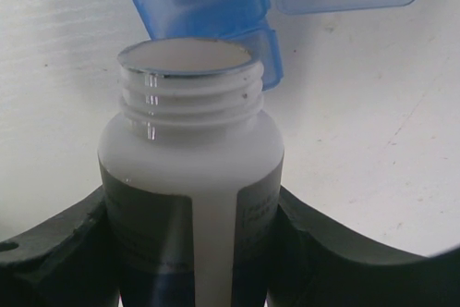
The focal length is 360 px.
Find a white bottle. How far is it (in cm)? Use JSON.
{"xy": [192, 150], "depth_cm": 8.6}
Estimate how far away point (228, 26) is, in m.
0.117
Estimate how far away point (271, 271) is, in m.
0.108
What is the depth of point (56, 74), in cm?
15.0
